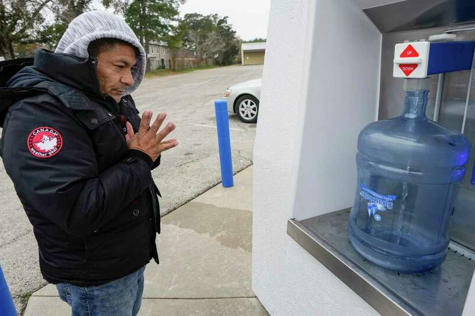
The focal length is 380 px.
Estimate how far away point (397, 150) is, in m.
1.05
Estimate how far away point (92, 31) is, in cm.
103.0
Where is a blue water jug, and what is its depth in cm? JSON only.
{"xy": [406, 187], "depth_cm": 106.8}
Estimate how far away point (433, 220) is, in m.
1.06
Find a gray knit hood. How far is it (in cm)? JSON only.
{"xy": [100, 30], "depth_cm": 102.7}
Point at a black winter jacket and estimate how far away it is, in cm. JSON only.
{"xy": [74, 167], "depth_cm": 94.1}
